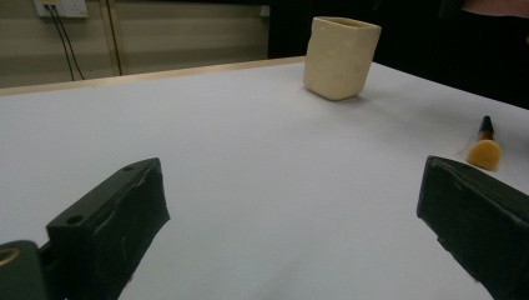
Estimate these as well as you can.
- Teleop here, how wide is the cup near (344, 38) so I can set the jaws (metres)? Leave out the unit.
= 0.097
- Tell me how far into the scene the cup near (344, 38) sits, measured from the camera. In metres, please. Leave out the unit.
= 0.366
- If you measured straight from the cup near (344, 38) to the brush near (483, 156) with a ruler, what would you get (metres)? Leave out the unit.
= 0.219
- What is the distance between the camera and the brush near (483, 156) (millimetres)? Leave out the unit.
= 299
